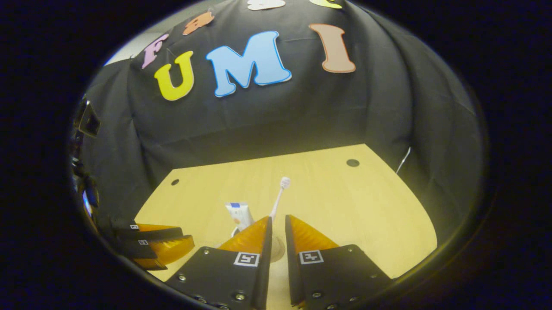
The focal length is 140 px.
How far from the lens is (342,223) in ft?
0.857

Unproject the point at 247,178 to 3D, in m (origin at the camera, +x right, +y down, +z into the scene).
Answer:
(-0.113, 0.084, 0.510)

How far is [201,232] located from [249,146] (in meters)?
0.447

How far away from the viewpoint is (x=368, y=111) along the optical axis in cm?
49.7

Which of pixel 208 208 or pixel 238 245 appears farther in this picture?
pixel 208 208

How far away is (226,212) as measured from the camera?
360 millimetres

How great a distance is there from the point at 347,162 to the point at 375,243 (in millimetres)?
358

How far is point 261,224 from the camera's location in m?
0.124

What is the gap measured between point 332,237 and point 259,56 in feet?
2.211

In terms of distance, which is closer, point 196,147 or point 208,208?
point 208,208

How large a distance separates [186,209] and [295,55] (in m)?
0.756

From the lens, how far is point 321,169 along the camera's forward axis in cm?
47.6

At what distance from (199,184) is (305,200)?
43.9cm

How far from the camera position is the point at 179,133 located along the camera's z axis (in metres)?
0.577

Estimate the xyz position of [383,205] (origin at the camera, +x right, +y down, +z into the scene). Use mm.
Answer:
(278, 140, 261)

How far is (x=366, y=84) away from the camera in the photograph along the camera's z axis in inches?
16.65

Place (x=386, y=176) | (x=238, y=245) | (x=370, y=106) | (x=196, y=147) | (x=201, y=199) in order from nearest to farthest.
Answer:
1. (x=238, y=245)
2. (x=386, y=176)
3. (x=201, y=199)
4. (x=370, y=106)
5. (x=196, y=147)

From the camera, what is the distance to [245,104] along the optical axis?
50.4 centimetres

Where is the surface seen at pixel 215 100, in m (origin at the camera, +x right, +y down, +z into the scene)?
(-0.258, -0.274, 0.492)

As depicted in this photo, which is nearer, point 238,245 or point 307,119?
point 238,245

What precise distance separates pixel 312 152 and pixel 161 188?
80.1 cm

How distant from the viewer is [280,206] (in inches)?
13.94

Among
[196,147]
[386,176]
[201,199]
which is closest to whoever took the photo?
[386,176]
